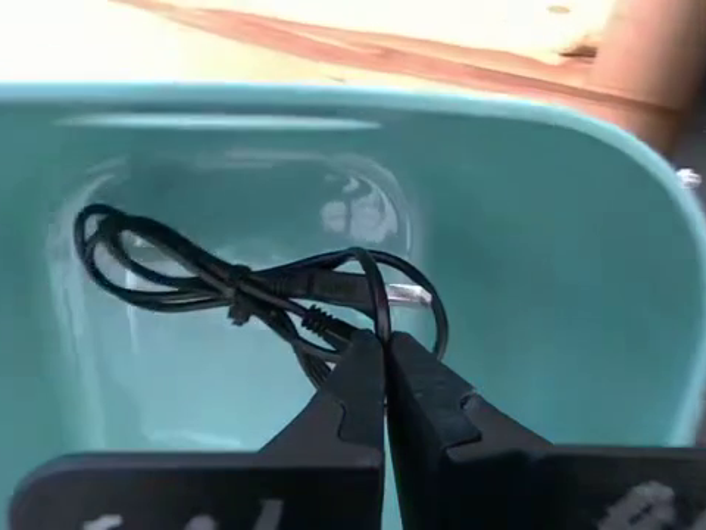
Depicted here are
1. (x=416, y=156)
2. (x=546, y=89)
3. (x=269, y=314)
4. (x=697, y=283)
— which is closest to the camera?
(x=697, y=283)

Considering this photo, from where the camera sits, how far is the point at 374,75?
0.583 feet

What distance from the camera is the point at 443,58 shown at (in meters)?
0.18

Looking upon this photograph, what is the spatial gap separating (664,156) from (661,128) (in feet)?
0.04

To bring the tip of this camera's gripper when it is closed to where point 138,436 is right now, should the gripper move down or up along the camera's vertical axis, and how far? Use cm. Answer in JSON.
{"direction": "down", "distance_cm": 5.7}

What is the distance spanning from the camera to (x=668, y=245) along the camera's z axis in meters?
0.09

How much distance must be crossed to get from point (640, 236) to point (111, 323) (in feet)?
0.60

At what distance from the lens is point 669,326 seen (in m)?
0.10

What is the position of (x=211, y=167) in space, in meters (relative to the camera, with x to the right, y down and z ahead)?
(-0.051, -0.035, 0.169)

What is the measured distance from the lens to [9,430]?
0.15 meters

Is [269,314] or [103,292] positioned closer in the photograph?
[269,314]

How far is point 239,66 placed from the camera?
0.550 ft

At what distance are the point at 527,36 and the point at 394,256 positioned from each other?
10.0 cm

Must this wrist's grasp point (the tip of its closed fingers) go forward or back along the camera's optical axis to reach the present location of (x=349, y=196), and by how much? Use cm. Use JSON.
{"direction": "forward", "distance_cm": 6.9}

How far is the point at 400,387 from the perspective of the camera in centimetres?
8.2

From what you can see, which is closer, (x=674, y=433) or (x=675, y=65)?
(x=674, y=433)

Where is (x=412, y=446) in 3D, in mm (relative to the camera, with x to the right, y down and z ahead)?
(10, 30, 77)

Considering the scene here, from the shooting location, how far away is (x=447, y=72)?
18.2cm

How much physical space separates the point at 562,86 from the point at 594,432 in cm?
13.5

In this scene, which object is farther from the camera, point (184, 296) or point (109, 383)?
point (109, 383)

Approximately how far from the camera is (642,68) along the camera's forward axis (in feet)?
0.64

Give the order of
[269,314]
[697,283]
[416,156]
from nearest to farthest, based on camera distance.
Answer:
1. [697,283]
2. [269,314]
3. [416,156]

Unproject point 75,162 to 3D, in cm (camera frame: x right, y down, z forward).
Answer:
(-9.4, -3.5, 15.7)

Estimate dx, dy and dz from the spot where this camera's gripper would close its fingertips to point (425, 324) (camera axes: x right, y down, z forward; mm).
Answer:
(21, 4, 79)

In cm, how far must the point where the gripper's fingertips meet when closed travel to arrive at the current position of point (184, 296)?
7.8

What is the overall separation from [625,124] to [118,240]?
8.16 inches
